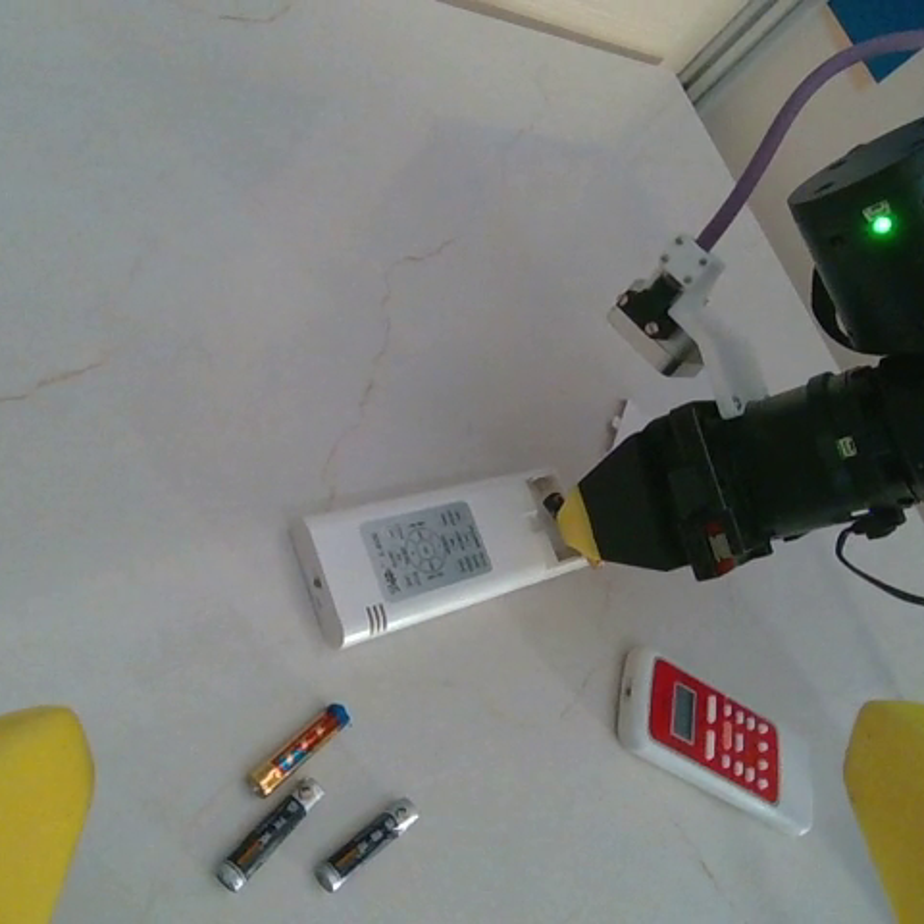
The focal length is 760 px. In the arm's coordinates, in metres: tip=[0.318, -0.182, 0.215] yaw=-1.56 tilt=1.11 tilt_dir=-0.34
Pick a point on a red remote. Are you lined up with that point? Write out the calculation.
Red remote: at (718, 732)
Where the gripper would land, going straight down: (114, 850)
Gap right in the image ≈ 0.276 m
Gap up in the image ≈ 0.062 m
Image right, in the arm's axes = (cos(yaw), sin(yaw)) = (cos(-1.56), sin(-1.56)) = (0.011, -1.000)
Image up, in the arm's axes = (-sin(yaw), cos(yaw)) = (1.000, 0.011)
Move = gap right × image right + gap up × image up = 0.276 × (0.011, -1.000) + 0.062 × (1.000, 0.011) = (0.065, -0.275) m
Goal = tip + move = (0.318, -0.182) + (0.065, -0.275) = (0.383, -0.457) m
Length of the move = √(0.065² + (-0.275)²) = 0.283 m
Lined up (within 0.02 m)? 0.283 ≥ 0.02, so no
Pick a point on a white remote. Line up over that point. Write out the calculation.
White remote: at (424, 559)
Where the gripper would land, going straight down: (114, 850)
Gap right in the image ≈ 0.099 m
Gap up in the image ≈ 0.115 m
Image right, in the arm's axes = (cos(yaw), sin(yaw)) = (cos(-1.56), sin(-1.56)) = (0.011, -1.000)
Image up, in the arm's axes = (-sin(yaw), cos(yaw)) = (1.000, 0.011)
Move = gap right × image right + gap up × image up = 0.099 × (0.011, -1.000) + 0.115 × (1.000, 0.011) = (0.116, -0.098) m
Goal = tip + move = (0.318, -0.182) + (0.116, -0.098) = (0.434, -0.280) m
Length of the move = √(0.116² + (-0.098)²) = 0.152 m
Lined up before the move (within 0.02 m)? 0.152 ≥ 0.02, so no
